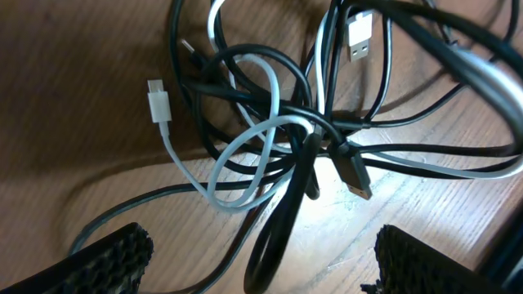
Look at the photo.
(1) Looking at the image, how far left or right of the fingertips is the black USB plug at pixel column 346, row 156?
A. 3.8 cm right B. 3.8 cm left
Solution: A. 3.8 cm right
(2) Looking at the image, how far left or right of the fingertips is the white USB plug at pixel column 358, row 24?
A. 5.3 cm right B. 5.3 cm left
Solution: A. 5.3 cm right
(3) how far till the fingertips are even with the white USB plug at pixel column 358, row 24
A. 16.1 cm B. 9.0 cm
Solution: B. 9.0 cm
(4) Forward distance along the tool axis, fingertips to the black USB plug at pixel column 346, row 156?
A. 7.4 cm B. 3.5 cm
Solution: B. 3.5 cm
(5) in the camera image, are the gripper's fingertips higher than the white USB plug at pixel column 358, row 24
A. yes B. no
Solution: B. no
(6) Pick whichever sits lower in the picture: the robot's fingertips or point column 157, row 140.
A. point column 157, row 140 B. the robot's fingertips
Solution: B. the robot's fingertips
